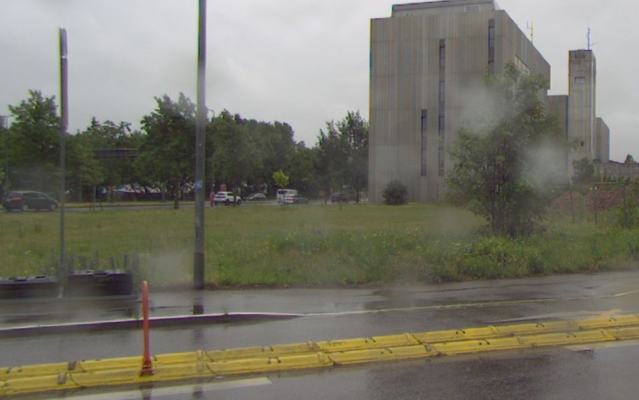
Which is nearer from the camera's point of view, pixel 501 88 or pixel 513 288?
pixel 513 288

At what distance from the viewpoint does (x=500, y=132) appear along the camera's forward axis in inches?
806

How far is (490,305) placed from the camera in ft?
43.0

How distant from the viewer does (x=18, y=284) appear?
1007 cm

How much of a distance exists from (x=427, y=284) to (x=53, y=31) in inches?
266

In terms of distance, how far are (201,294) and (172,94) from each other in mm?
60544

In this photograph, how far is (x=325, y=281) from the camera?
11.8m

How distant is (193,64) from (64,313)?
3807mm

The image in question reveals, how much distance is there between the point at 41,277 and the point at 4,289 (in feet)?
1.42

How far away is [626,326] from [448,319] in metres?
5.41

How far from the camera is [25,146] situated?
87.3 m

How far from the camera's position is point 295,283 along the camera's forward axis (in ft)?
37.8

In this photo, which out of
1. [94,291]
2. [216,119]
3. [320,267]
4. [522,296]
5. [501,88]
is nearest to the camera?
[94,291]

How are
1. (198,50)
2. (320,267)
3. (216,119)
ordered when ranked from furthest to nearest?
(216,119), (320,267), (198,50)

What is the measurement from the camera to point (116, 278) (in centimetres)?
1038

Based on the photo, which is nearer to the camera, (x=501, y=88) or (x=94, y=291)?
(x=94, y=291)

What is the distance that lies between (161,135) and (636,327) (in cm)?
6415

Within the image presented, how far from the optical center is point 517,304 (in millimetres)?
12980

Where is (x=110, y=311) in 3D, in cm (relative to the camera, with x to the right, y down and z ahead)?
(-277, 146, 1033)

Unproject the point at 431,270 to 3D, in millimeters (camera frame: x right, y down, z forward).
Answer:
(1984, 1205, 12306)

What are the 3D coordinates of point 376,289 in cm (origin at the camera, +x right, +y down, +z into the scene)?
(100, 149, 1221)

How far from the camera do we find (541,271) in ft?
41.1

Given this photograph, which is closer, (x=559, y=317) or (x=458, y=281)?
(x=559, y=317)
